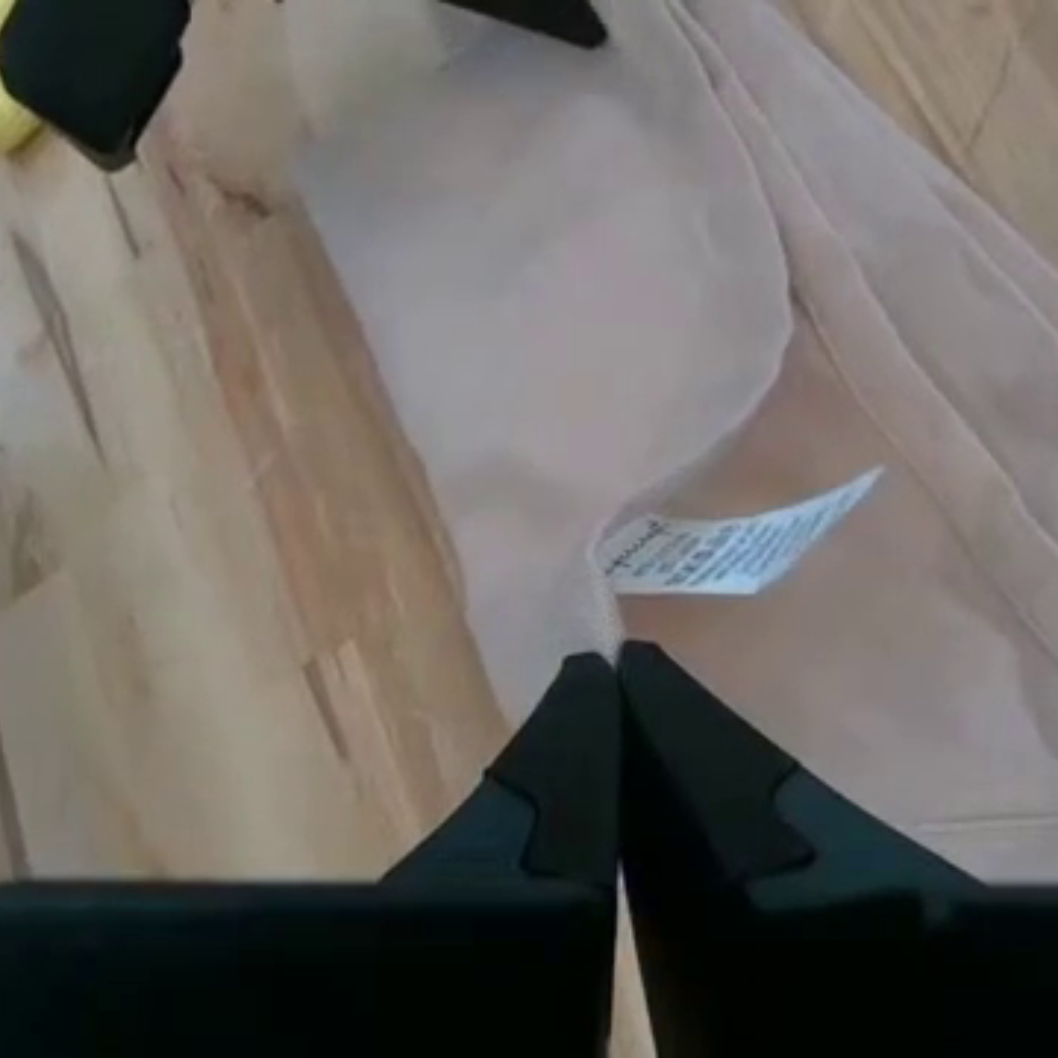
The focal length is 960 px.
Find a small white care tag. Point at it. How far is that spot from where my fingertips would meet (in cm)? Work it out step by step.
Where the fingertips would meet: at (616, 705), depth ≈ 11.0 cm
Small white care tag: at (668, 556), depth ≈ 19.7 cm
Forward = object depth − fingertip depth = 19.7 − 11.0 = 8.7 cm
Right of the fingertips ≈ 1.9 cm
Down from the fingertips ≈ -1.5 cm
Distance = √(forward² + right² + down²) = √(8.7² + 1.9² + (-1.5)²) = 9.0 cm
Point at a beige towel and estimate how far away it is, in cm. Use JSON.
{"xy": [706, 310], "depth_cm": 21.6}
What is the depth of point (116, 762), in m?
0.275
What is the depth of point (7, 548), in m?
0.308
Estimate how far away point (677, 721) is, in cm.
8.6
